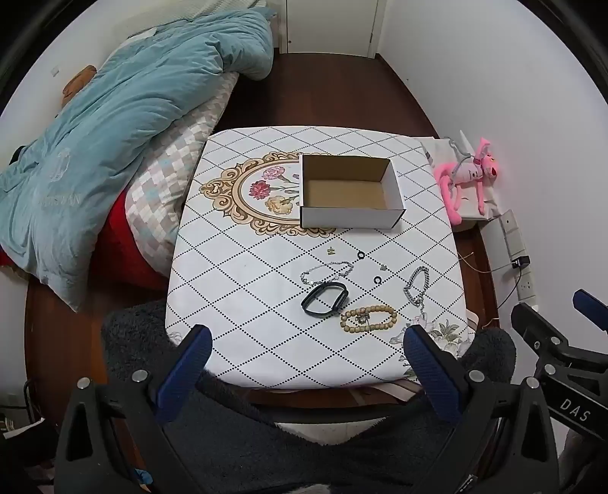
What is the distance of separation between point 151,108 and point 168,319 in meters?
0.47

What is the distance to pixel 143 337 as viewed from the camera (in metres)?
0.30

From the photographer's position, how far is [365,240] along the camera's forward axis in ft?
1.38

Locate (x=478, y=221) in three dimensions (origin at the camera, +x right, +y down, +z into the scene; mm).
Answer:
(798, -171, 857)

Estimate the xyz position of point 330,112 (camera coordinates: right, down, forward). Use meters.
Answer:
(0.143, -0.878, 1.205)

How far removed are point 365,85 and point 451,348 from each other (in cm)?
179.7

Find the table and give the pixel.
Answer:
(243,289)

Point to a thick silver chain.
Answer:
(417,285)

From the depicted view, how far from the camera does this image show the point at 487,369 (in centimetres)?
28.5

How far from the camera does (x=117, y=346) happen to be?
0.878 ft

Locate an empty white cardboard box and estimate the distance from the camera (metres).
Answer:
(350, 192), 0.453 metres

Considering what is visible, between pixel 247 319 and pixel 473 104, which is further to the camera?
pixel 473 104

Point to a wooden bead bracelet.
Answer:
(367, 319)

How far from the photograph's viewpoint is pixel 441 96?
36.18 inches

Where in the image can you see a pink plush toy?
(471, 174)

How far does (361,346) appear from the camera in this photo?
1.160 feet

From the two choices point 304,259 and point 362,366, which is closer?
point 362,366

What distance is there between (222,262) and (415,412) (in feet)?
1.35

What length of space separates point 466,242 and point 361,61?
1.91 metres

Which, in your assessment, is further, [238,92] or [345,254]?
[238,92]

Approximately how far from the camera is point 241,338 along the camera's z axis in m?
0.35

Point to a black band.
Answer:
[326,299]

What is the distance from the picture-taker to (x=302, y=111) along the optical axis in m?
1.20
